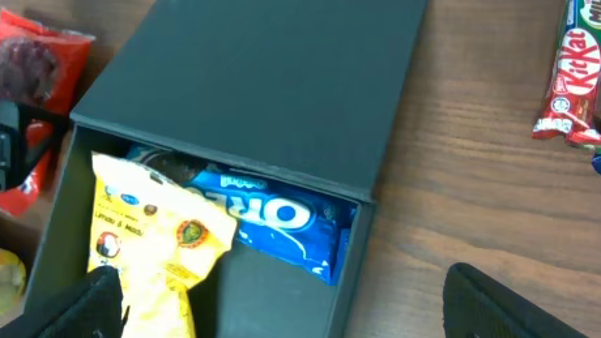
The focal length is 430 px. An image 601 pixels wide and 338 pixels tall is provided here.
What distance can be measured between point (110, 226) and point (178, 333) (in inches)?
3.46

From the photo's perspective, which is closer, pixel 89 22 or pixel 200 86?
pixel 200 86

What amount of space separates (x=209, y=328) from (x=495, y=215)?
21.6 cm

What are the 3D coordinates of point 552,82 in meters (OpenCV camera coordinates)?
(0.154, -0.053, 0.265)

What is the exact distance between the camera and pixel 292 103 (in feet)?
0.830

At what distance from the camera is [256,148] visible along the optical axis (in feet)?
0.788

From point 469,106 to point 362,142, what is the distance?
0.333ft

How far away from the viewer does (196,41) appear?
0.289m

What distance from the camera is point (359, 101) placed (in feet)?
0.816

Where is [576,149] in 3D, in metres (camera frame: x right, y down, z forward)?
(0.172, -0.013, 0.272)

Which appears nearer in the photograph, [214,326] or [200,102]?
[200,102]

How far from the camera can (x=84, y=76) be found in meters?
0.368

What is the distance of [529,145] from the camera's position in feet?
0.915

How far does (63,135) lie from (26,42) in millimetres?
90

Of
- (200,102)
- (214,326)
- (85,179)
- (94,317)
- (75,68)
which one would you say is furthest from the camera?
(75,68)

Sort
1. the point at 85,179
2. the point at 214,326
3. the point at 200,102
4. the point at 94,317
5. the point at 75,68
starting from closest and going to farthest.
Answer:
the point at 94,317 < the point at 200,102 < the point at 85,179 < the point at 214,326 < the point at 75,68

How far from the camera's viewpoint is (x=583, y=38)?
25.6cm

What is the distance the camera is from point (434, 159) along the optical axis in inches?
11.52

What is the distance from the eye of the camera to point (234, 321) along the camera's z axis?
31.7 cm

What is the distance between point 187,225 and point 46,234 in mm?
93

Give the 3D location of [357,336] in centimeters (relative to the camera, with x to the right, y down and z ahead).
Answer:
(3.8, 11.3, 29.6)

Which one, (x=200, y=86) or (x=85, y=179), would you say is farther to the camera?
(x=85, y=179)

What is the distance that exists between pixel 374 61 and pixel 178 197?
15.6 cm
